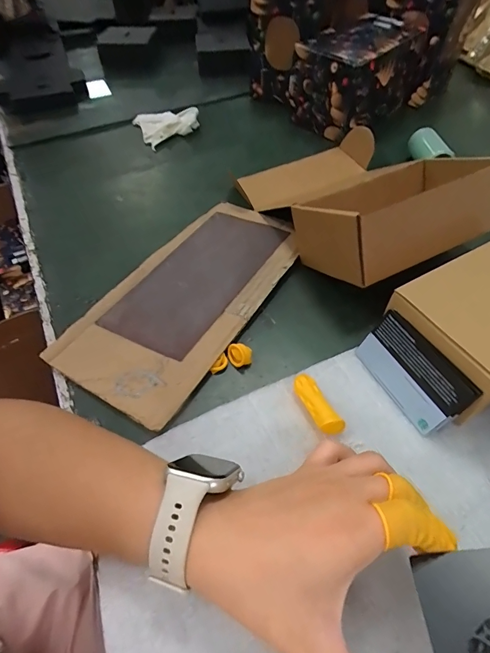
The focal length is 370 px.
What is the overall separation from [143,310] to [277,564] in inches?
9.88

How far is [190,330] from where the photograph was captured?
34.0cm

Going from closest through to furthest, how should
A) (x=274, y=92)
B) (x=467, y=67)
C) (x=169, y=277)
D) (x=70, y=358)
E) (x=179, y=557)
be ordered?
(x=179, y=557), (x=70, y=358), (x=169, y=277), (x=274, y=92), (x=467, y=67)

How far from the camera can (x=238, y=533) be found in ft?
0.598

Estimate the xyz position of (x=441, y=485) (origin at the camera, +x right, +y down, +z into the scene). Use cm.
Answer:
(13.7, 11.1, 26.0)

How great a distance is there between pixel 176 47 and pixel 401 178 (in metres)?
0.552

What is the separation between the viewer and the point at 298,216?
1.227 ft

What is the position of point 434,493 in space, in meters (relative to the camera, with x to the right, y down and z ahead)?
(0.131, 0.115, 0.257)

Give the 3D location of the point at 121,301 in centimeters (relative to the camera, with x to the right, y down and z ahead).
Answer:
(-12.1, -2.5, 36.3)

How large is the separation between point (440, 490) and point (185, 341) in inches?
8.92

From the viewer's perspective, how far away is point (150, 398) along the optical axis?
11.81 inches

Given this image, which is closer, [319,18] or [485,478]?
[485,478]

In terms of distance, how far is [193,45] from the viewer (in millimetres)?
712

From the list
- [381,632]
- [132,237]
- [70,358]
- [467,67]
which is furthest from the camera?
[467,67]

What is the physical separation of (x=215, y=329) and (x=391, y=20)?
522mm

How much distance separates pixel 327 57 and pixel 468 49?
0.385 meters

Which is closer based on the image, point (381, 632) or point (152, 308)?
point (381, 632)

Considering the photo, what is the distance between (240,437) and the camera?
27.8 centimetres

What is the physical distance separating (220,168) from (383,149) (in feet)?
0.815

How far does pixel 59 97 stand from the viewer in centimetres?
53.3

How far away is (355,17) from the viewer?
554 millimetres

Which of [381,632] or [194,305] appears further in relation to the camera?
[194,305]

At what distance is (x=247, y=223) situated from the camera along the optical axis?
0.424 m
